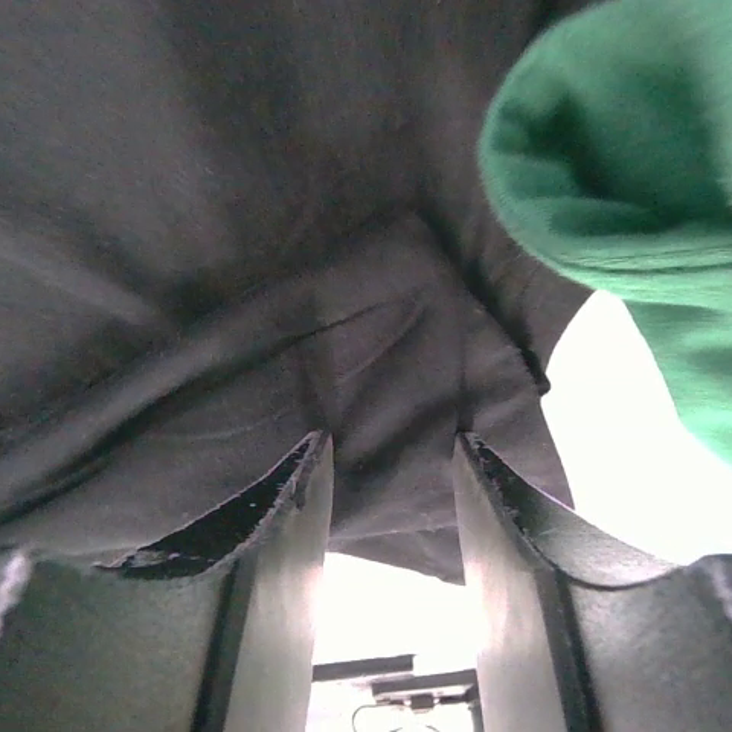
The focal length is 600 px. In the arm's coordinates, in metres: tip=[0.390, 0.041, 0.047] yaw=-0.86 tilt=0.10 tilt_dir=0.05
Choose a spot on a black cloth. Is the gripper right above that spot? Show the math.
Black cloth: pixel (141, 179)
Where the gripper would land: (389, 397)
Gap right in the picture ≈ -0.048 m
Gap up in the picture ≈ 0.060 m
Picture right, in the arm's axes = (cos(yaw), sin(yaw)) = (cos(-0.86), sin(-0.86)) = (0.652, -0.758)
Picture up, in the arm's axes = (-sin(yaw), cos(yaw)) = (0.758, 0.652)
Move = gap right × picture right + gap up × picture up = -0.048 × (0.652, -0.758) + 0.060 × (0.758, 0.652) = (0.014, 0.076) m
New position = tip + move = (0.390, 0.041) + (0.014, 0.076) = (0.404, 0.117) m
Length of the move = √(0.014² + 0.076²) = 0.077 m
Lined up (within 0.02 m)? 0.077 ≥ 0.02, so no
